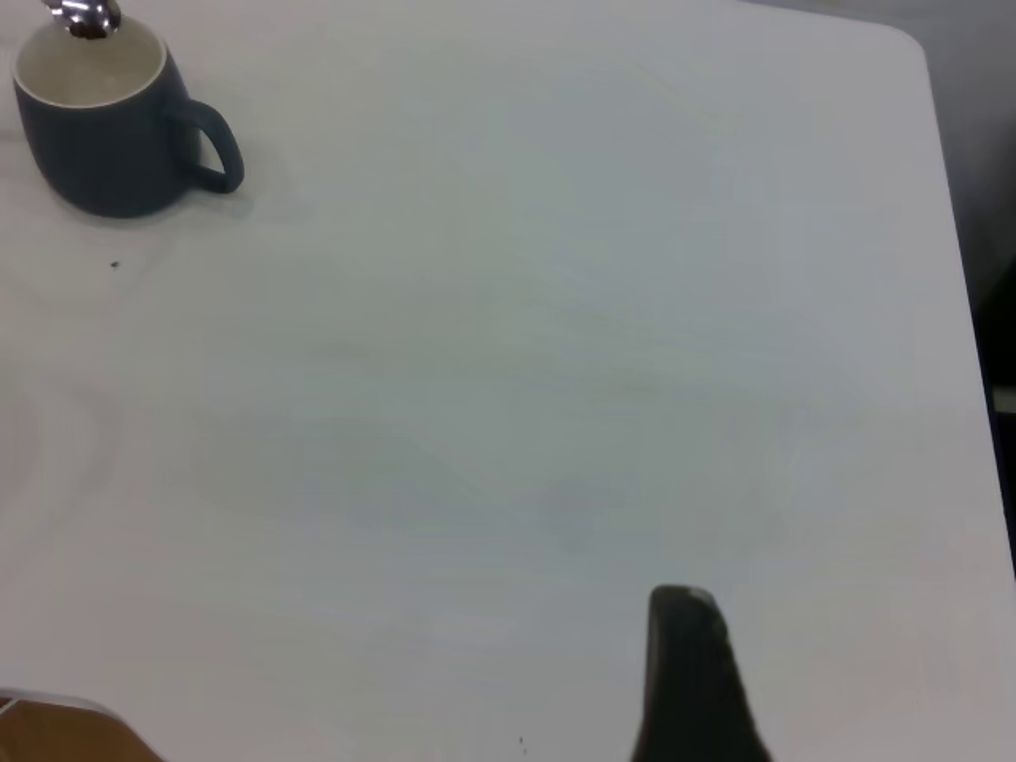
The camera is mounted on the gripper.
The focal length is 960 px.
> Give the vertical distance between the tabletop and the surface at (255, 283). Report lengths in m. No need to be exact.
0.00 meters
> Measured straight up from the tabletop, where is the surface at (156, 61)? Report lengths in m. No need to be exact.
0.08 meters
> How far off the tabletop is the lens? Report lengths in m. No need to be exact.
0.47 meters
